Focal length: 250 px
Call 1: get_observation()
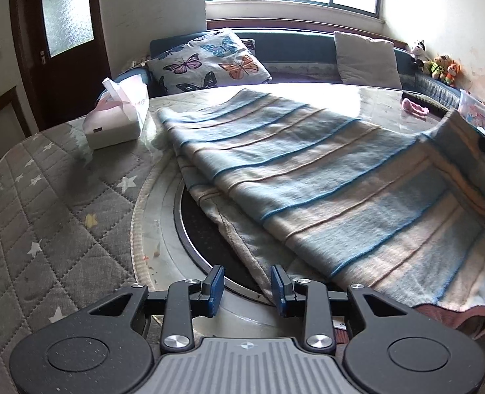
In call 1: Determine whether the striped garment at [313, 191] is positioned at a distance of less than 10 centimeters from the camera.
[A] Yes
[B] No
B
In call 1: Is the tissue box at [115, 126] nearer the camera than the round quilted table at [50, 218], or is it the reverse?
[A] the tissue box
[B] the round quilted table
B
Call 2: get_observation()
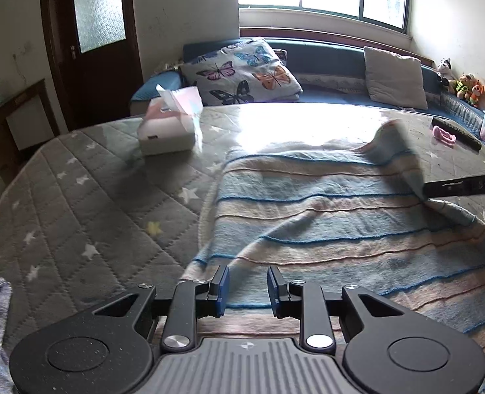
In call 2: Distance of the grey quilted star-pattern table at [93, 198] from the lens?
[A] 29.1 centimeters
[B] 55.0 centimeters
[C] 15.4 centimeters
A
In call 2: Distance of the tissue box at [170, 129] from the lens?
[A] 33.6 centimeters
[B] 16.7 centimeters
A
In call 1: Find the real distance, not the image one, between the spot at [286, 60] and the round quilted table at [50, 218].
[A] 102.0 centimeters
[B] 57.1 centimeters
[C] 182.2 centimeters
C
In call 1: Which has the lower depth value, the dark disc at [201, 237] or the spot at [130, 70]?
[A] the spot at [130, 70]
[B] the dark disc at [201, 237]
B
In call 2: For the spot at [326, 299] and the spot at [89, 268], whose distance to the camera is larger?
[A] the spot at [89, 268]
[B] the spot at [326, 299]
A
